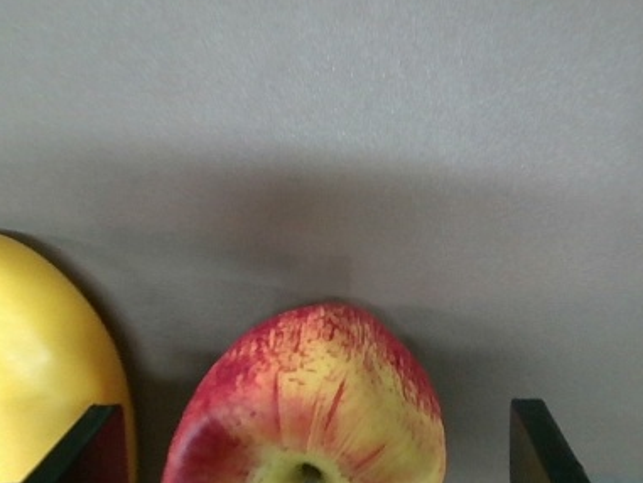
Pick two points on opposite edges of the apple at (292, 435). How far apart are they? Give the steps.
Real span ≈ 6.8 cm
Opposite edges: (174, 435), (444, 435)
Apparent span = 444 - 174 = 270 px
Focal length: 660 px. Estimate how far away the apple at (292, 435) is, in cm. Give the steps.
Distance = focal length · real span / apparent span = 660 · 6.8 / 270 = 16.6 cm
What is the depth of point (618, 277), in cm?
21.0
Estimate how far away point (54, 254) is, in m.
0.202
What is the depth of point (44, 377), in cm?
17.3
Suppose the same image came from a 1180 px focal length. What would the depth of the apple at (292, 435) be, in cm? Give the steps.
Distance = focal length · real span / apparent span = 1180 · 6.8 / 270 = 29.7 cm
